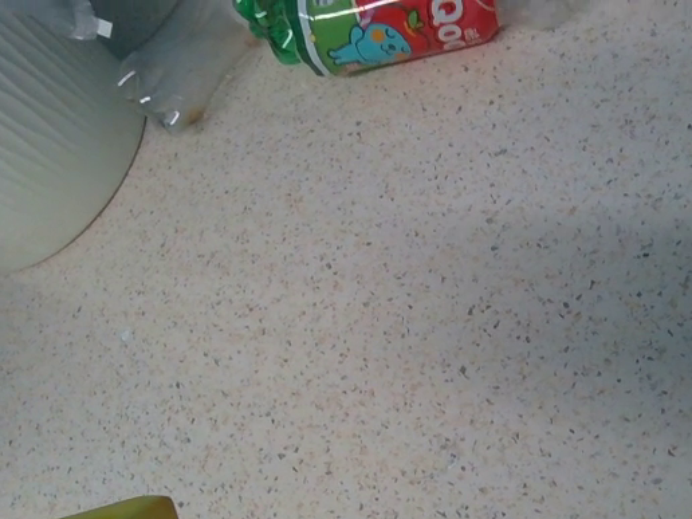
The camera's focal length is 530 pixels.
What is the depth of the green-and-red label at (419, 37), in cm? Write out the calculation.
Actual span: about 11.7 cm
Edges: (297, 37), (490, 37)
Span in the image = 490 - 297 = 193 px
Depth = focal length * actual span / span in the image = 530 * 11.7 / 193 = 32.1 cm
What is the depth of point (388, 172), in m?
0.325
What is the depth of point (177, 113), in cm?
39.4
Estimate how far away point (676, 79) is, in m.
0.271
